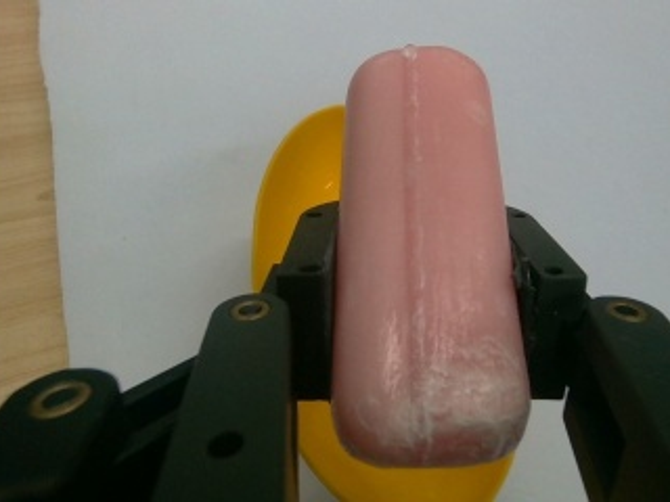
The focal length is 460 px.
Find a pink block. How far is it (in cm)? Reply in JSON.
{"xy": [430, 402], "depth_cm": 6.9}
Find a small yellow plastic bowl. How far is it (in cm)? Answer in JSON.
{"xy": [300, 180], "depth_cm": 15.2}
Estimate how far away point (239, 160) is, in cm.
20.4
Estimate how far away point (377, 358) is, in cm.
7.4
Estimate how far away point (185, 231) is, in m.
0.186
